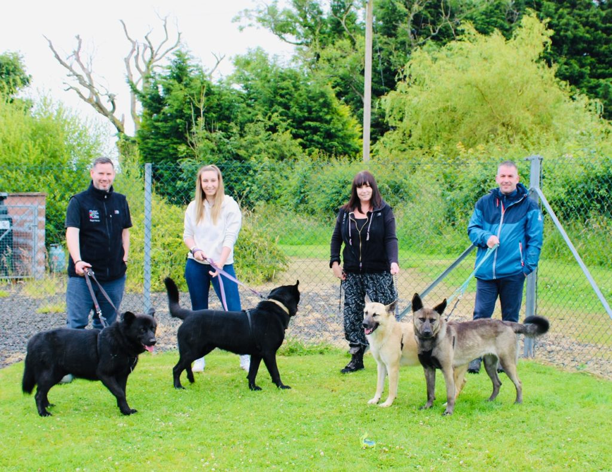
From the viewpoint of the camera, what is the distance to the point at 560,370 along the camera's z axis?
570 centimetres

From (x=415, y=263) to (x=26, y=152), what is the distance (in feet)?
29.1

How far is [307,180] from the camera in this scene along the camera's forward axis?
7.50m

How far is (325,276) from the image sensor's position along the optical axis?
11359mm

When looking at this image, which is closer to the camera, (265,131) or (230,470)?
(230,470)

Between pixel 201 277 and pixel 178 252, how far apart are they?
490 cm

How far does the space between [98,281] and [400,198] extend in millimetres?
4825

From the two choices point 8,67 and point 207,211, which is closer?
point 207,211

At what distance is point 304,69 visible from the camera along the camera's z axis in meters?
31.3

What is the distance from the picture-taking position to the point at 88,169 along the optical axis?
1177 cm

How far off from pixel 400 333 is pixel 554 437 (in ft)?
4.60

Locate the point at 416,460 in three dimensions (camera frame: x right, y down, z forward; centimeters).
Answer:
(71, 144, 354)

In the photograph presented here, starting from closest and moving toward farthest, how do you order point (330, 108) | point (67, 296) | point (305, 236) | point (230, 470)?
point (230, 470), point (67, 296), point (305, 236), point (330, 108)

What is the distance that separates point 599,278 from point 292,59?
2672 centimetres

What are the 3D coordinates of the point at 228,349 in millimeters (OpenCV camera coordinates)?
(-703, 1021, 4977)

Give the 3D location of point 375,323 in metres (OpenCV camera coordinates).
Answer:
(0.56, 0.72, 4.52)

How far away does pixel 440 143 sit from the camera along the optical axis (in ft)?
77.5

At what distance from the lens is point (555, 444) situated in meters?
3.78

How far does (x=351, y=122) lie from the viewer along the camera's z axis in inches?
1126

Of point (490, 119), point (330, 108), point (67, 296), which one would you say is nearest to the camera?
point (67, 296)

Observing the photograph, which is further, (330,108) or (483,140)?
(330,108)

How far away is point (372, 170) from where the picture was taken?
8.38 m

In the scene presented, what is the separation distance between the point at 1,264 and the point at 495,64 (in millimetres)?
19199
